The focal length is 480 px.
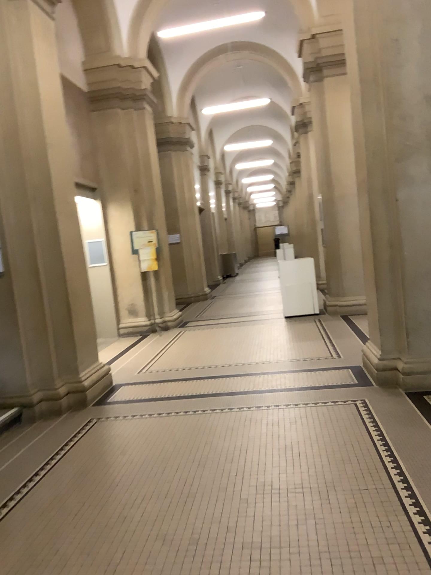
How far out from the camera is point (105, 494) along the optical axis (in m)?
2.92

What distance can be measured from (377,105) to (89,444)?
3.66 m

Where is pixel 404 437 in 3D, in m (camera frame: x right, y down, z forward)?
(1.24, 1.01, 3.19)

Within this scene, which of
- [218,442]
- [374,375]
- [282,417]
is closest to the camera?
[218,442]

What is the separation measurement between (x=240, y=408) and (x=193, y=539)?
1.80 m

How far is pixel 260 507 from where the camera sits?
2570mm

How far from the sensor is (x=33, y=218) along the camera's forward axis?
4.57 metres

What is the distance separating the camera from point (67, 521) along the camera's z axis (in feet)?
8.75

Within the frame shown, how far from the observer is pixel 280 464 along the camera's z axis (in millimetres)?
3021

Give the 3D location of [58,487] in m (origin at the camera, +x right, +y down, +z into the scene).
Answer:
(-1.01, 1.29, 3.08)

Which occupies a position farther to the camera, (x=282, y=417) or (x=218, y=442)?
(x=282, y=417)

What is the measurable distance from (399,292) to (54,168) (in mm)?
3424

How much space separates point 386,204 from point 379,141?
545 mm

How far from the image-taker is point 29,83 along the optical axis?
15.0 ft

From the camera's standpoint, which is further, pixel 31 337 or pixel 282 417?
pixel 31 337

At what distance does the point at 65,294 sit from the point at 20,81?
2.05 metres

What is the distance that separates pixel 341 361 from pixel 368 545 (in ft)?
9.53

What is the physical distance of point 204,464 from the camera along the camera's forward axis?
314 centimetres

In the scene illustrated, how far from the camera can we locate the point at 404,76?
3977 millimetres

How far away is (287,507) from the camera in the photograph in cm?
254

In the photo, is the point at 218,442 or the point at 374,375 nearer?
the point at 218,442

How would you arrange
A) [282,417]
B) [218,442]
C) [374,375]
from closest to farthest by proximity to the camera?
[218,442] → [282,417] → [374,375]

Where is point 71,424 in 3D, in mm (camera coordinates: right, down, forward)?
(-1253, 1202, 4184)
